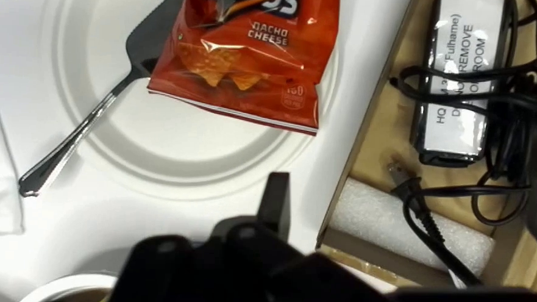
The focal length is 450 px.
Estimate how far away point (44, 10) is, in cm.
34.9
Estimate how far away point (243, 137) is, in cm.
34.5
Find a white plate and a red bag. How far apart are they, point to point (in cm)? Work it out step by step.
White plate: pixel (184, 153), depth ≈ 34.9 cm
Red bag: pixel (244, 58), depth ≈ 30.0 cm
Gap across the image ≈ 8.6 cm
Depth gap = 34.9 - 30.0 = 4.9 cm
Distance = sqrt(gap across the image^2 + depth gap^2) = sqrt(8.6^2 + 4.9^2) = 9.9 cm
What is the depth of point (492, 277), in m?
0.320
